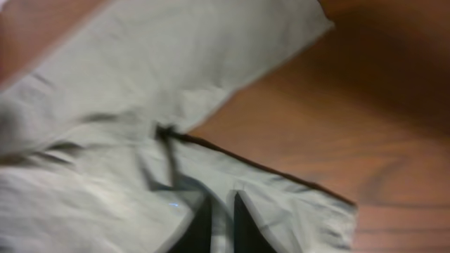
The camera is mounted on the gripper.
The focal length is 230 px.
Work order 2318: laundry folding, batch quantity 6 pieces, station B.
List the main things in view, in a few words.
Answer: Pale grey fabric, brown wooden surface, dark gripper tips
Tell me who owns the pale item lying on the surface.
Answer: I can't tell from the photo who owns it.
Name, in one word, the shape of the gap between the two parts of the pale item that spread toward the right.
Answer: Triangular
If the gripper moves 6 in in the direction it points, is it still short of the point at (140, 70), or not? (Y/N)
Answer: Y
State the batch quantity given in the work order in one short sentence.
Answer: The batch quantity is 6 pieces.
